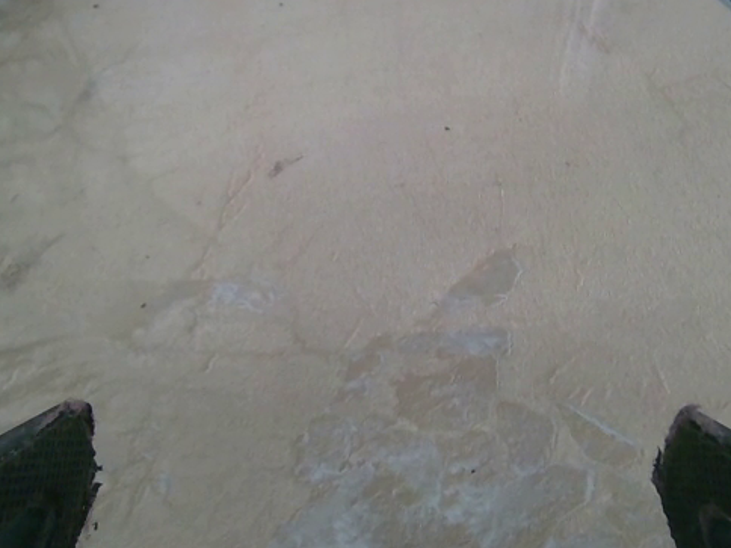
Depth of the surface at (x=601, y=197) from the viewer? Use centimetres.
20.2 centimetres

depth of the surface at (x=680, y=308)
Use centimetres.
17.5 centimetres

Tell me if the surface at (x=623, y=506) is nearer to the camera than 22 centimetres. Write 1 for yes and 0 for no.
1

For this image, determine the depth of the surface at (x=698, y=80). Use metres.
0.236 metres

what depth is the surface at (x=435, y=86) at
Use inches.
9.5 inches

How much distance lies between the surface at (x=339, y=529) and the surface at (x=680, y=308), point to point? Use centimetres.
11.5 centimetres

